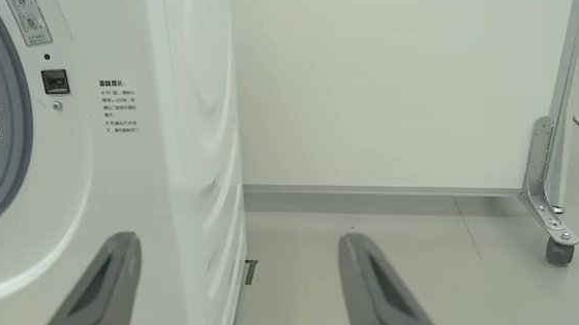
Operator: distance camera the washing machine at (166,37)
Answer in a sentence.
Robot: That's 45.6 cm.
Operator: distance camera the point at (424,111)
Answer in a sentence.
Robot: That's 109.2 cm.
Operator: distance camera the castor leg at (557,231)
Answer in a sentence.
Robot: That's 101.5 cm.
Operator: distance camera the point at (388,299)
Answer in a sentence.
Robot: That's 9.8 cm.
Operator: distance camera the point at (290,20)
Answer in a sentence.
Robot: That's 104.1 cm.
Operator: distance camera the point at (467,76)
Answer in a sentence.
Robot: That's 106.7 cm.
